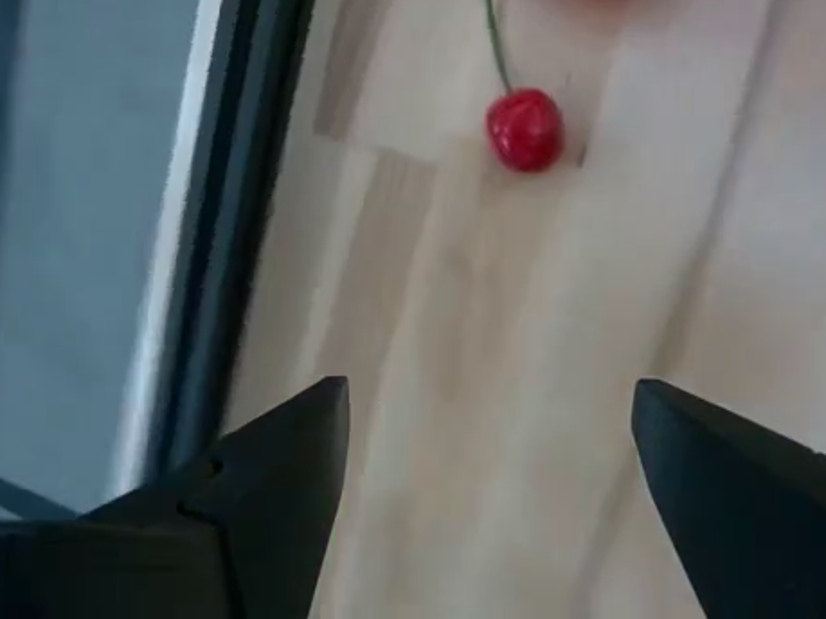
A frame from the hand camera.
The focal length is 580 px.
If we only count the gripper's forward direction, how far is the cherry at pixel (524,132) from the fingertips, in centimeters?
7.0 cm
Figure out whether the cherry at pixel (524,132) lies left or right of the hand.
Right
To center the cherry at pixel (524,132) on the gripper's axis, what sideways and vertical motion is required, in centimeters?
1.3 cm to the right, 4.4 cm up
